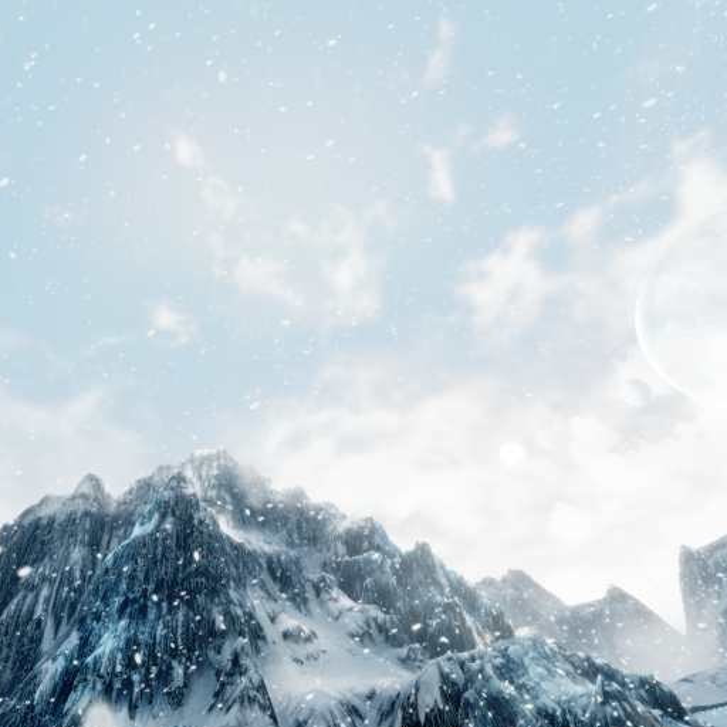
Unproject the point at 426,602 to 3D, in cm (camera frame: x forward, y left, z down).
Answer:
(3299, -434, 1698)

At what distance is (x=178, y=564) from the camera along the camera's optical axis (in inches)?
998

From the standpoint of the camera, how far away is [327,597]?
3138 centimetres

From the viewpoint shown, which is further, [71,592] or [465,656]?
[71,592]

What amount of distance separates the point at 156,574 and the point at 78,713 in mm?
6639

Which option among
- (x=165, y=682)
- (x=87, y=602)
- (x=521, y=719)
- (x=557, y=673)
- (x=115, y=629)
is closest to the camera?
(x=521, y=719)

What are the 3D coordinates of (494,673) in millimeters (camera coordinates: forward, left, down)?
(16536, -4528, 10891)

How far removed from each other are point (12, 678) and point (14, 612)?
3.99 meters

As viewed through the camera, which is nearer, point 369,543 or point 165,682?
point 165,682

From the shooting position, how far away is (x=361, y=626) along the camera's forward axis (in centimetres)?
2857

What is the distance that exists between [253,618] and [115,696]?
7115 mm

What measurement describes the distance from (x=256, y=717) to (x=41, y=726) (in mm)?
10269

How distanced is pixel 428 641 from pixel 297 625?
957 cm

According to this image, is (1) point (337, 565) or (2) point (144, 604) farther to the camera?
(1) point (337, 565)

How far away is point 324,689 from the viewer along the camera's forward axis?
20128 mm

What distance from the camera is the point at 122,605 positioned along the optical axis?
2296 cm

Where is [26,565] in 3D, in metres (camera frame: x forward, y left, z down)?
(31.61, 23.50, 14.20)

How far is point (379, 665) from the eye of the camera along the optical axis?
24218 mm

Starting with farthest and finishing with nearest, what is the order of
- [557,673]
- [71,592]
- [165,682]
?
[71,592] → [165,682] → [557,673]

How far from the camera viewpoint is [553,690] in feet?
51.9

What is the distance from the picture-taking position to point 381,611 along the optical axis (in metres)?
30.7

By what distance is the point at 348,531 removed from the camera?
1570 inches

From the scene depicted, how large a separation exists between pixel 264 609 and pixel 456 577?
54.8ft
